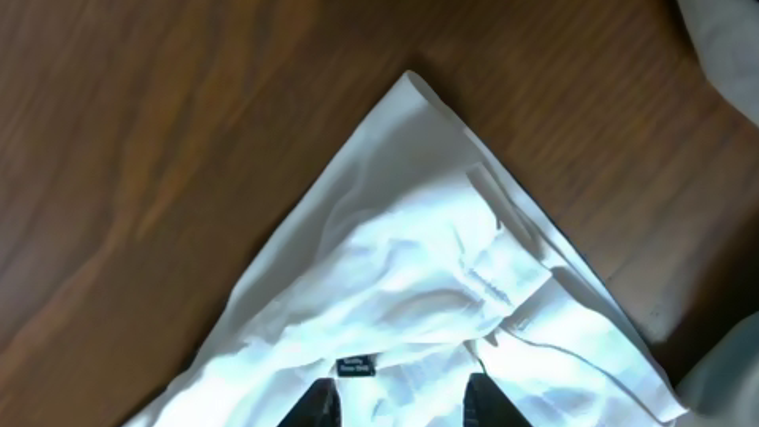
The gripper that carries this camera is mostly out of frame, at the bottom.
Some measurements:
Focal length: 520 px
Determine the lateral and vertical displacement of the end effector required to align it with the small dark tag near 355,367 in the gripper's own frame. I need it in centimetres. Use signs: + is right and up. [-1.9, -7.6]
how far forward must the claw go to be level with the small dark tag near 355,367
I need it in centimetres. 10.7
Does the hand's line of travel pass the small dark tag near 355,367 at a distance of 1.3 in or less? no
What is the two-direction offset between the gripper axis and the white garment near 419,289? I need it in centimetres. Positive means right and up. [0.8, -3.3]
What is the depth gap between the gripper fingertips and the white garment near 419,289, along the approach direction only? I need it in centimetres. 10.0
